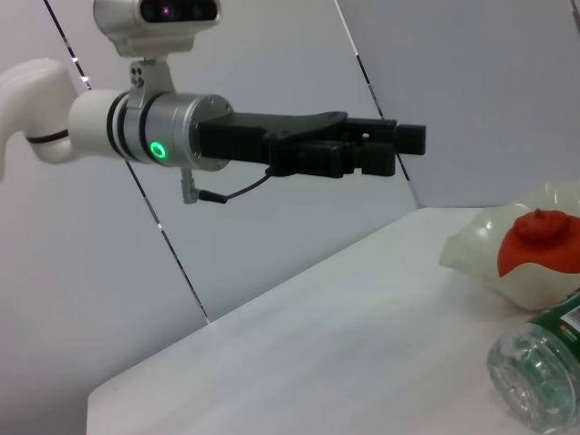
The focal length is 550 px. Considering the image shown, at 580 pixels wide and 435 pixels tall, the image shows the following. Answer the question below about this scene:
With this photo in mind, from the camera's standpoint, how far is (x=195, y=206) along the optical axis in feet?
2.774

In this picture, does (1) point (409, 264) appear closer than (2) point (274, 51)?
Yes

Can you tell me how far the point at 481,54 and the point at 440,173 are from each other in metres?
0.226

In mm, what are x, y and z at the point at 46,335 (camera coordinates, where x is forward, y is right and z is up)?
(786, -341, -165)

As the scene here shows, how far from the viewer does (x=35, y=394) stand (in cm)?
78.3

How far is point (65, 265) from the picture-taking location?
0.790 metres

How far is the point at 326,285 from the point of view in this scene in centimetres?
77.0

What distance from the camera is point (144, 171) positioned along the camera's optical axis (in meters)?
0.821

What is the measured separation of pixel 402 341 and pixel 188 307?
0.425 meters

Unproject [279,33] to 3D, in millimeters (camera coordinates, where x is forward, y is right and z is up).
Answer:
(858, -16, 285)

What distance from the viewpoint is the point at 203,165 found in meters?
0.393

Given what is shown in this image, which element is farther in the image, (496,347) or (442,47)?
(442,47)

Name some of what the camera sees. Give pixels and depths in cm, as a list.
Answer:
- pale green fruit plate [476,264]: 52.1 cm
- orange [540,241]: 45.8 cm
- bottle [544,364]: 31.9 cm

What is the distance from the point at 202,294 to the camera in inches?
33.84

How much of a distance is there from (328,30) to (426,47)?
0.192 meters

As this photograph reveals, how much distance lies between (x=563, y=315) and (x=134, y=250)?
629 millimetres

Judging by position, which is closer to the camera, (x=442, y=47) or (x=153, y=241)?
(x=442, y=47)

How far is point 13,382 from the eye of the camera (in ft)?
2.538
